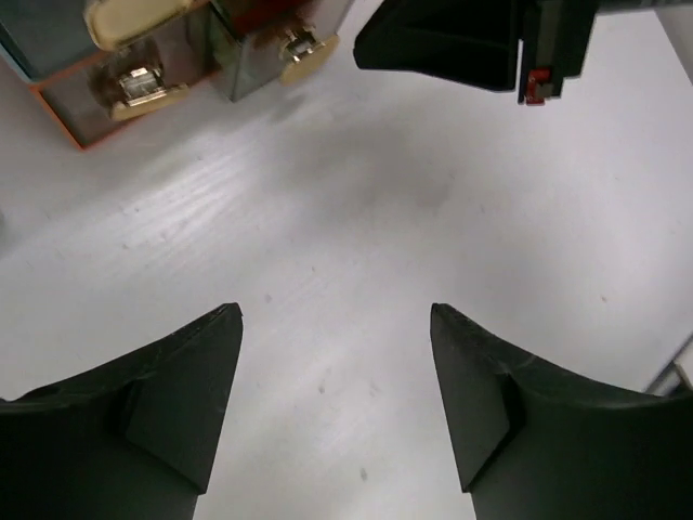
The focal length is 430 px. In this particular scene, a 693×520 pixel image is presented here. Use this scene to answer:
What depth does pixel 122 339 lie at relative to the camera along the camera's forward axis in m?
0.224

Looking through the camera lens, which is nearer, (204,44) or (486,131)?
(204,44)

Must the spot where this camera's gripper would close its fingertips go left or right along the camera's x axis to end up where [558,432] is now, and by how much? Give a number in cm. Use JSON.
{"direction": "right", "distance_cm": 3.6}

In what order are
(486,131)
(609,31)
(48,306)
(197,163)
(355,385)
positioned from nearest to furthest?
(48,306) → (197,163) → (355,385) → (486,131) → (609,31)

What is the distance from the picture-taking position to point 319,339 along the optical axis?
0.850 feet

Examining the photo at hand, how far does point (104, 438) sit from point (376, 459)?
22.4 centimetres

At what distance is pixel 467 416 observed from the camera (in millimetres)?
106

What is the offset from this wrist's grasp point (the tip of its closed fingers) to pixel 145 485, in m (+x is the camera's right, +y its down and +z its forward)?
(-0.035, 0.027, -0.066)

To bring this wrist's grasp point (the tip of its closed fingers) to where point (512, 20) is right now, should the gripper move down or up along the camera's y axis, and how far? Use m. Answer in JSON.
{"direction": "up", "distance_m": 0.110}

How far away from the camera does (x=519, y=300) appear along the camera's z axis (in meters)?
0.310

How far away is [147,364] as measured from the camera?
92 mm

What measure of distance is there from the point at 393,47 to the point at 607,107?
10.08 inches

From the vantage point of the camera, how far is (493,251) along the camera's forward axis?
0.306 metres

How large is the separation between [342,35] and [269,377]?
226mm

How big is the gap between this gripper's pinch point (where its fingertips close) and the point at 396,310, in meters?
0.134

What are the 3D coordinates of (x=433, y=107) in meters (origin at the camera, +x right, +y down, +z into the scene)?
(0.060, -0.112, 0.300)

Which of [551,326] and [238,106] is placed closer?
[238,106]

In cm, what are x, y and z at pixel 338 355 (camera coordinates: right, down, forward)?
(-0.7, 5.5, 26.2)

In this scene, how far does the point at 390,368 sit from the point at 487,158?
0.168 m

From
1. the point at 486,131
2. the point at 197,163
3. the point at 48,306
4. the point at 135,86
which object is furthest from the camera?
the point at 486,131

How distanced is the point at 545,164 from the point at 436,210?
0.108 metres

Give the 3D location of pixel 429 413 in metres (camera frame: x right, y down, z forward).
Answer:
(0.053, 0.097, 0.279)

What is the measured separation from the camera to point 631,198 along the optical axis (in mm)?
358

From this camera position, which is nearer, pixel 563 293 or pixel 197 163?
pixel 197 163

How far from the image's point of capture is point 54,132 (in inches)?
8.71

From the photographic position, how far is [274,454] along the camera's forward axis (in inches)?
9.64

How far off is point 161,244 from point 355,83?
161 mm
